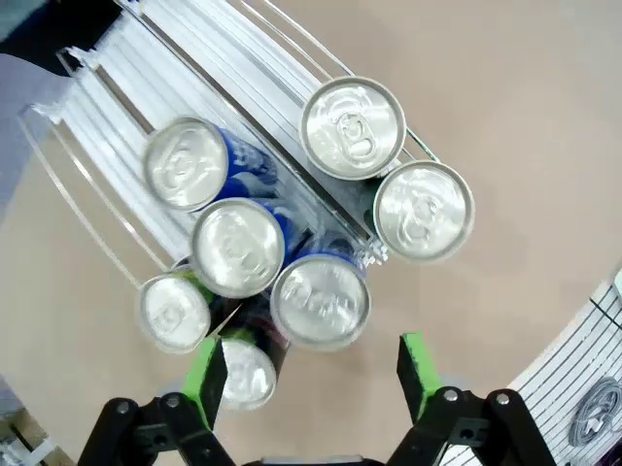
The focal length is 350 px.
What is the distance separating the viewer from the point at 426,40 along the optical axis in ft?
0.928

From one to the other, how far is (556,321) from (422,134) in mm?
251

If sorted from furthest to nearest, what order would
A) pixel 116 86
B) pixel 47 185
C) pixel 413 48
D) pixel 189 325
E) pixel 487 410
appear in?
pixel 47 185
pixel 116 86
pixel 413 48
pixel 189 325
pixel 487 410

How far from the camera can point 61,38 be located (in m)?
0.253

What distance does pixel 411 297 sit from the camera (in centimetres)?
31.9

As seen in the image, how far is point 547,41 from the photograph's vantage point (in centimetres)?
27.0

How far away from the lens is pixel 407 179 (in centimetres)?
16.6

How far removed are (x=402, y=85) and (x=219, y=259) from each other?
0.749 feet

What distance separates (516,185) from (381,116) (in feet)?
0.691

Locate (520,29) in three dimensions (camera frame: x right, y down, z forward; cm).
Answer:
(21.5, -21.4, 27.2)

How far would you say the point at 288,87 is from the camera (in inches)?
11.58

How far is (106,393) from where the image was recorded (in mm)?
367

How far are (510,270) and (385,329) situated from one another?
139 mm

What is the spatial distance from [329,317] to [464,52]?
0.276 m

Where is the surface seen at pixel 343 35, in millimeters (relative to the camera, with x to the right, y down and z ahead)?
(28, -186, 288)

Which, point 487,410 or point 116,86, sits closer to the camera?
point 487,410

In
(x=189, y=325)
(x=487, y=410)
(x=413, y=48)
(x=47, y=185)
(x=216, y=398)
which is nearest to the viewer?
(x=487, y=410)

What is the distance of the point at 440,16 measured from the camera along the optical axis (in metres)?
0.278

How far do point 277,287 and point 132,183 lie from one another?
0.755 feet

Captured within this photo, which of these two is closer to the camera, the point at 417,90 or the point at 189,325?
the point at 189,325

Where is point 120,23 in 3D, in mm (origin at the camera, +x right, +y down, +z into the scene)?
(-212, -234, 294)

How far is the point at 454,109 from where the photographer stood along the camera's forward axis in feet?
0.955

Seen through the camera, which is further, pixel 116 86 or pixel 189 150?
pixel 116 86
